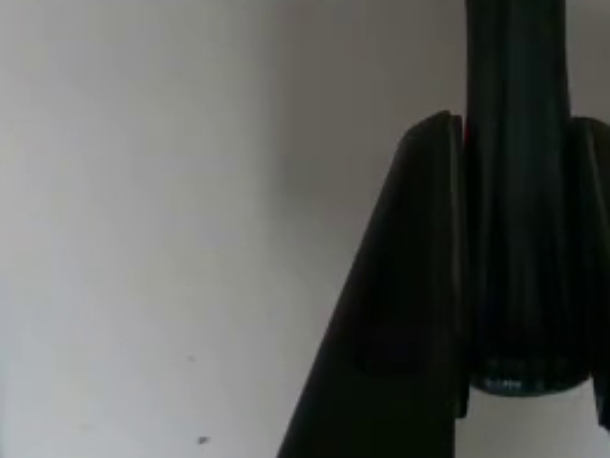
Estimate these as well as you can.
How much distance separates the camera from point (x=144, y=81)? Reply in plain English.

From the lens, point (x=144, y=81) is about 18.7 cm away.

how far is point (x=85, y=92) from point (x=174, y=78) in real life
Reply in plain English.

As the crow flies, point (x=174, y=78) to point (x=85, y=92) is 2.2 cm.

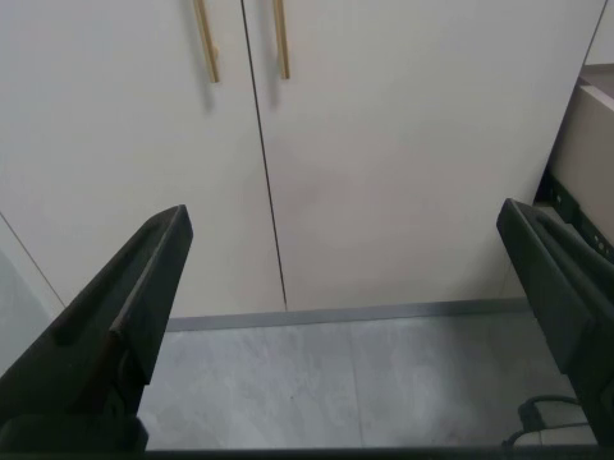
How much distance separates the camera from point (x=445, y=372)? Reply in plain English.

From the lens, point (x=445, y=372) is about 80.6 cm away.

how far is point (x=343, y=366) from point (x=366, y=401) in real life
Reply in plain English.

As the crow flies, point (x=366, y=401) to point (x=343, y=366) is 8.8 cm.

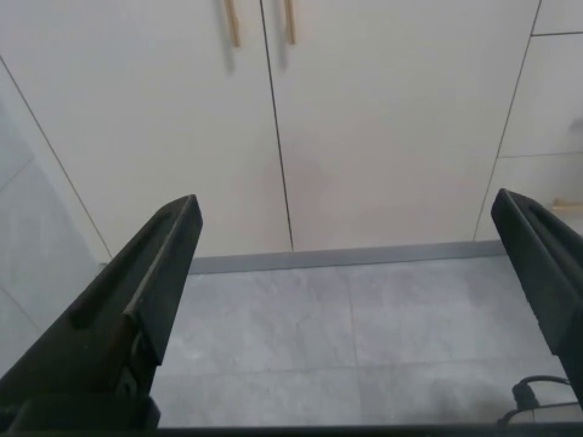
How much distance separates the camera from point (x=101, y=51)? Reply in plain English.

From the lens, point (x=101, y=51) is about 60.7 cm away.

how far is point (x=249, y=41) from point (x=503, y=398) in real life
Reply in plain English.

As the crow flies, point (x=503, y=398) to point (x=249, y=41) is 78.0 cm.

